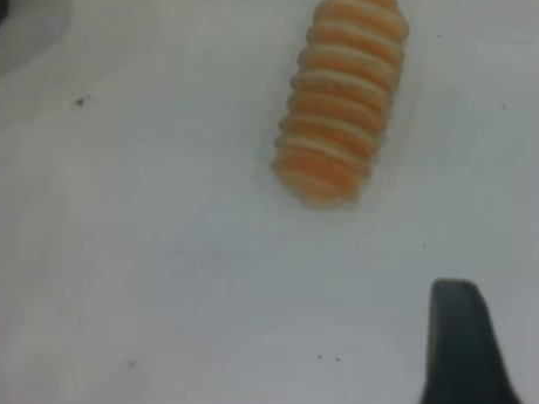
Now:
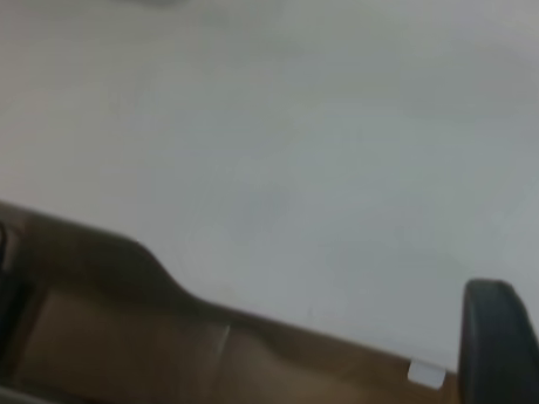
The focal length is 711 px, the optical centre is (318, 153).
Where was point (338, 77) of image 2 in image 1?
[301, 288]
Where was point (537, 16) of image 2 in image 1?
[511, 184]
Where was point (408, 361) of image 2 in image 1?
out of view
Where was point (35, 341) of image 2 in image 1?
out of view
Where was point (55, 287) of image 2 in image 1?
out of view
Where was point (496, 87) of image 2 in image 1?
[479, 273]
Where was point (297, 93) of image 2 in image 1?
[257, 314]
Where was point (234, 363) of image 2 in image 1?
out of view
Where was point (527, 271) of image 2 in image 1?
out of view
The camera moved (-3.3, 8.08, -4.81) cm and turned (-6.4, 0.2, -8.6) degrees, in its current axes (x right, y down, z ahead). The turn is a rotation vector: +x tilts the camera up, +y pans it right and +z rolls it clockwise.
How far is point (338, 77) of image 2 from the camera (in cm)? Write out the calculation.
In image 1: (301, 288)
Lens distortion: small
Corrected for the turn = (301, 288) rotated by (6.4, -0.2, 8.6) degrees = (285, 203)
Parallax in y = 203 - 77 = 126 px
Pixels from centre = 203 - 153 = 50 px
Depth = (focal length × move down - pixels from centre × move ahead) / parallax = (711 × 8.08 - 50 × (-4.81)) / 126 = (5744.88 - (-240.5)) / 126 = 5985.38 / 126 = 47.5 cm
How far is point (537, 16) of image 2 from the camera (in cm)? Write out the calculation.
In image 1: (511, 184)
Lens distortion: small
Corrected for the turn = (511, 184) rotated by (6.4, -0.2, 8.6) degrees = (507, 133)
Parallax in y = 133 - 16 = 117 px
Pixels from centre = 133 - 153 = -20 px
Depth = (focal length × move down - pixels from centre × move ahead) / parallax = (711 × 8.08 - (-20) × (-4.81)) / 117 = (5744.88 - 96.2) / 117 = 5648.68 / 117 = 48.3 cm
